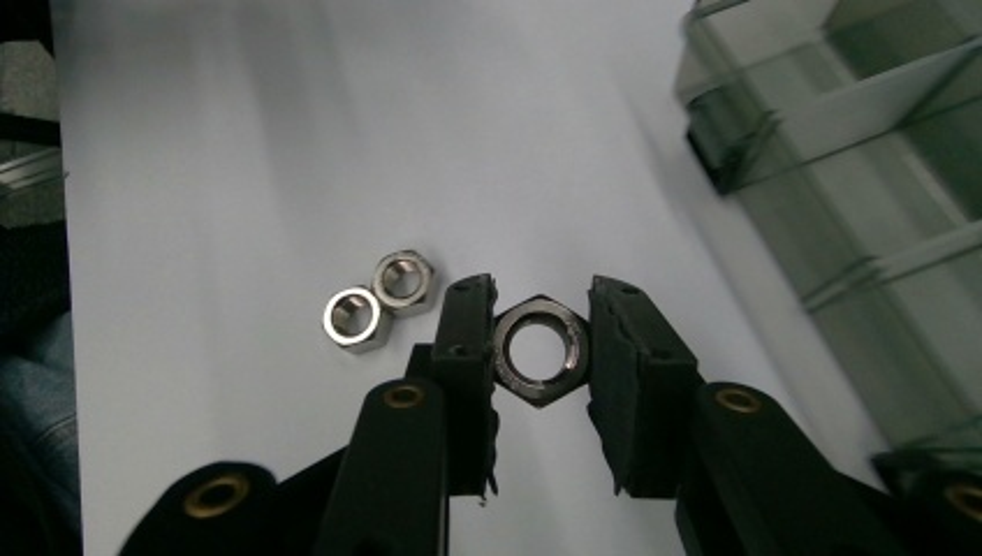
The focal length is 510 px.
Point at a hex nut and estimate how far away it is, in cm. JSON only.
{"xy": [543, 311], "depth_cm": 9.8}
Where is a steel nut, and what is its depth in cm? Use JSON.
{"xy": [355, 318], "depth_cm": 18.3}
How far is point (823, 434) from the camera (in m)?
0.15
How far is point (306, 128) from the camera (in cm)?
21.9
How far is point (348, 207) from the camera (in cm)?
20.3
